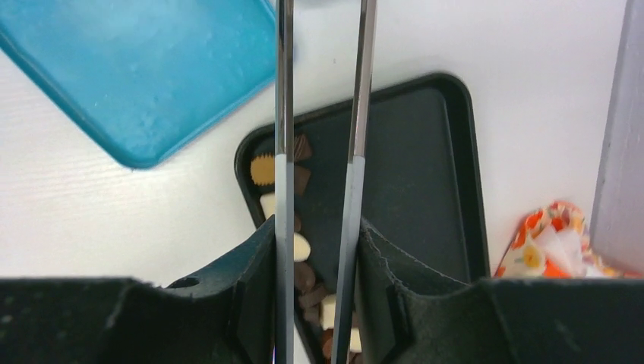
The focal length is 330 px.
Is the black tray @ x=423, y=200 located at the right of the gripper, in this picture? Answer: Yes
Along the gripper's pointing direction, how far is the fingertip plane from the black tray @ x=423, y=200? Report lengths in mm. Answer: 139
